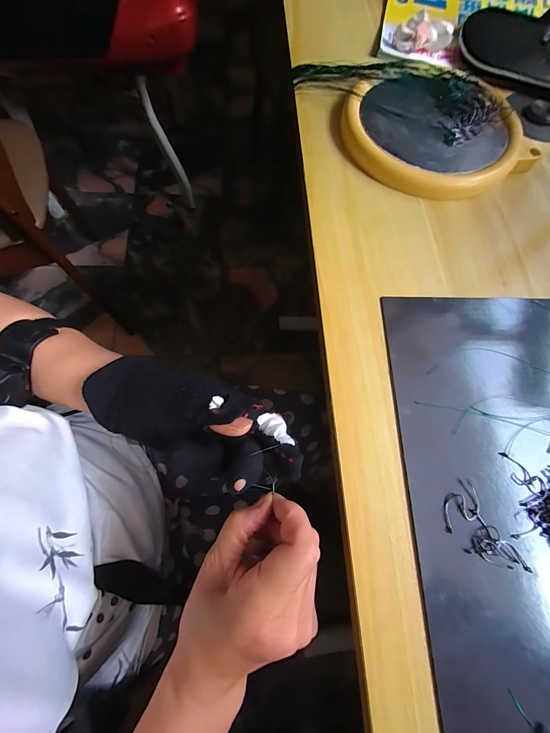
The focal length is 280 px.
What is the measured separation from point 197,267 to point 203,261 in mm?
37

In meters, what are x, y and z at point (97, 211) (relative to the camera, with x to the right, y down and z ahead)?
(-0.788, -0.687, 1.234)

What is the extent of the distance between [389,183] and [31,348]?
372 millimetres

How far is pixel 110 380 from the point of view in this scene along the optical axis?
233mm

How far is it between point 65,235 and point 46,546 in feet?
4.788

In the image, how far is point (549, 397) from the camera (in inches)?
8.83

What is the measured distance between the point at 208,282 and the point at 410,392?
42.39 inches

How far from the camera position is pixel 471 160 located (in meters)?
0.290

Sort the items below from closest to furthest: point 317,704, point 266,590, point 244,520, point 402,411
point 266,590, point 244,520, point 402,411, point 317,704

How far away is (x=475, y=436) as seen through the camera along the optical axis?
21.3 cm

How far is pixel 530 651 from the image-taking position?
0.174 m

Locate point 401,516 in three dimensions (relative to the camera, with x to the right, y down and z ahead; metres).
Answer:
(0.085, 0.101, 0.195)

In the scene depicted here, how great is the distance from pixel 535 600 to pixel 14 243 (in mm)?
1053

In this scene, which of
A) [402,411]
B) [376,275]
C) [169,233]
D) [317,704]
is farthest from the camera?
[169,233]

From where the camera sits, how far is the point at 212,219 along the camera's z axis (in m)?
1.239

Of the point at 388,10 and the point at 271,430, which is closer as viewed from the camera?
the point at 271,430

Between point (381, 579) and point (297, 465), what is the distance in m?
0.086

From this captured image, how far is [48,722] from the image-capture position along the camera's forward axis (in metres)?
0.182

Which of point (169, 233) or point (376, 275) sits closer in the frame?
point (376, 275)

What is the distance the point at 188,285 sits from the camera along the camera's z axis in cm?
115.0

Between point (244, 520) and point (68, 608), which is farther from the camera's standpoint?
point (68, 608)

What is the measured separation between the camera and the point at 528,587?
0.183m

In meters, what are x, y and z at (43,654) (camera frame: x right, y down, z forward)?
(-0.161, 0.198, 0.192)
